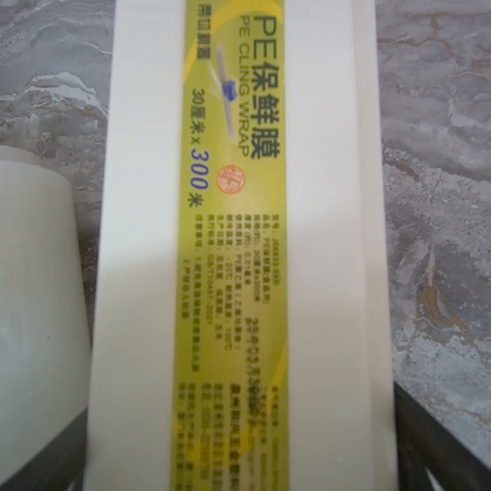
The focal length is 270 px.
### In which direction and by how much should the end effector translate sideways to align with the plastic wrap roll at (7, 321), in mm? Tell me briefly.
124 mm to the left to line up with the plastic wrap roll at (7, 321).

### What's the approach-axis offset to the plastic wrap roll at (7, 321) from the fingertips, in mm? Tell me briefly.
The plastic wrap roll at (7, 321) is 42 mm ahead.

